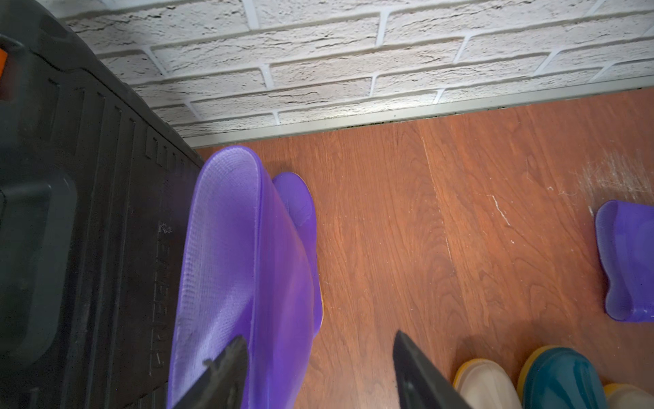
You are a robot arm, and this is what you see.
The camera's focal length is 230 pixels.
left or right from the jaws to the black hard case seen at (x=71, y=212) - left
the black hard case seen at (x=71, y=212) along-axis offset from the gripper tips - 9.2cm
